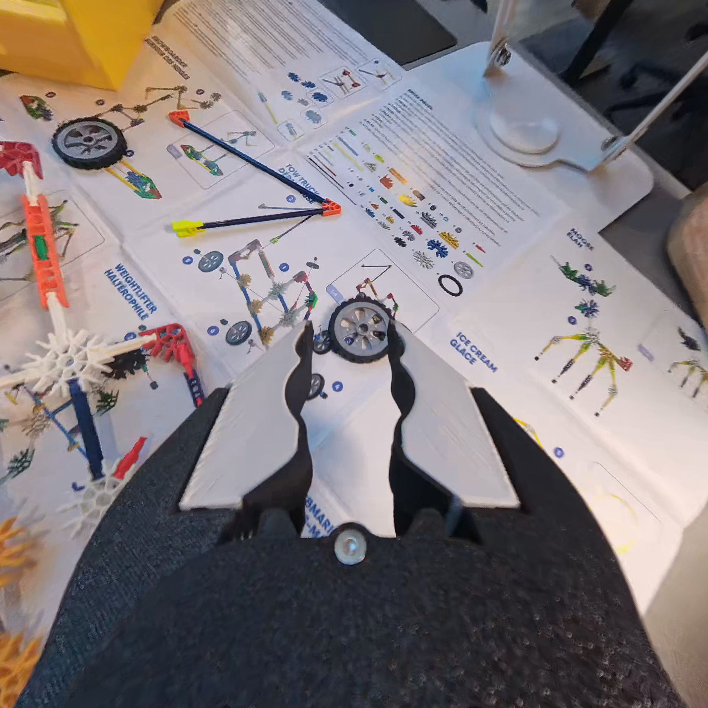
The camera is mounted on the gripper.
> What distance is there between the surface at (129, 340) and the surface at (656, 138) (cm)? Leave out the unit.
209.9
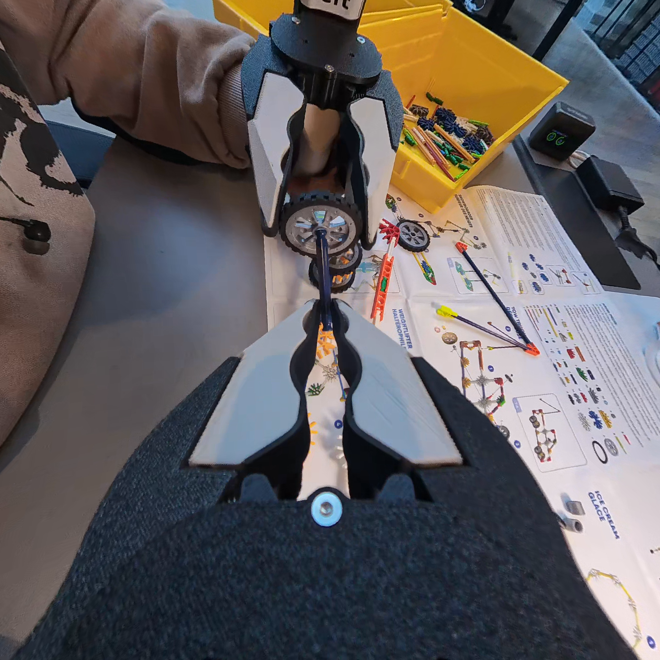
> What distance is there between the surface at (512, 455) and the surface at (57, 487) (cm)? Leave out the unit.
24.4
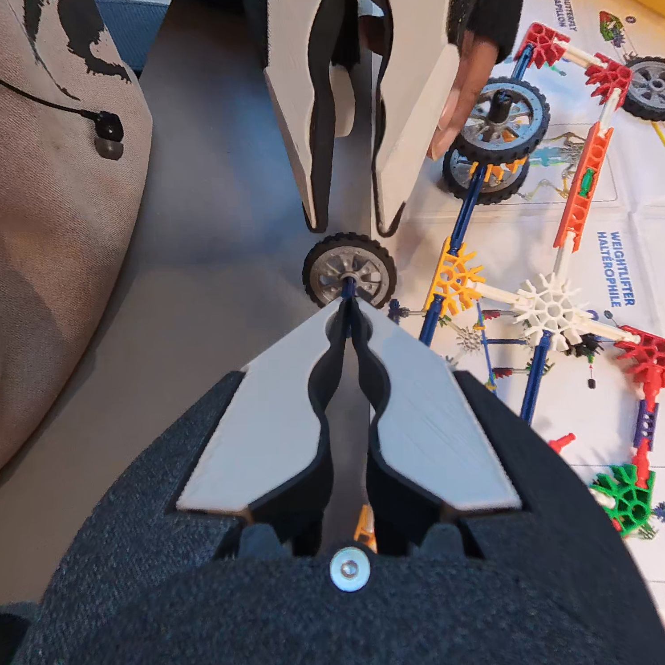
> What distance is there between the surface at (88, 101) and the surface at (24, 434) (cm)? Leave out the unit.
17.5
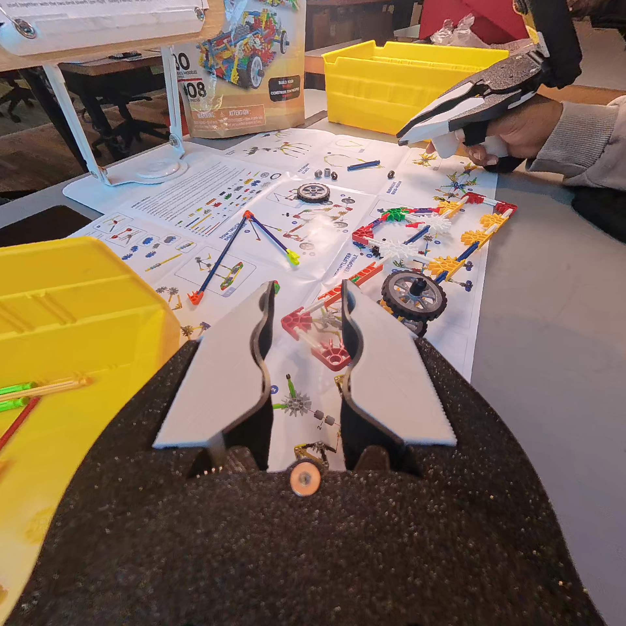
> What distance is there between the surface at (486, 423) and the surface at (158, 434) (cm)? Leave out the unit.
8.2
